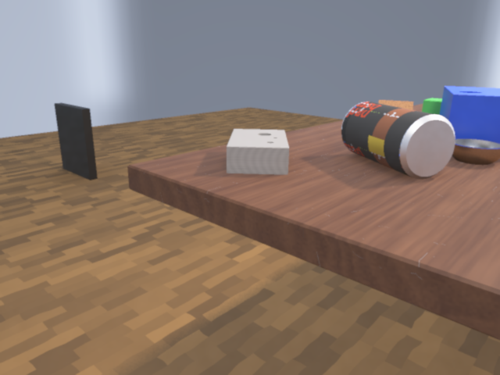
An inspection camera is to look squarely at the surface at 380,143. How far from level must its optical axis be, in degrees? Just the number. 1
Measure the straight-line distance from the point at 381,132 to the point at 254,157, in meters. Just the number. 0.14
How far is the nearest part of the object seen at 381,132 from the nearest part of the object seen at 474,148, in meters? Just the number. 0.05
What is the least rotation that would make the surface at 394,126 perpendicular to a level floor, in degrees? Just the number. 36
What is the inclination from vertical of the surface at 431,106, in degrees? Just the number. 0
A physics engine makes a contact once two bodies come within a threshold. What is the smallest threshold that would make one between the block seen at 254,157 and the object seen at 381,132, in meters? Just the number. 0.07
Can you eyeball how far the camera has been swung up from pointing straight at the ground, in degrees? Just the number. 72
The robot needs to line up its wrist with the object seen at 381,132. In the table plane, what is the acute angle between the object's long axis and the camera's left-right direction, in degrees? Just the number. 72
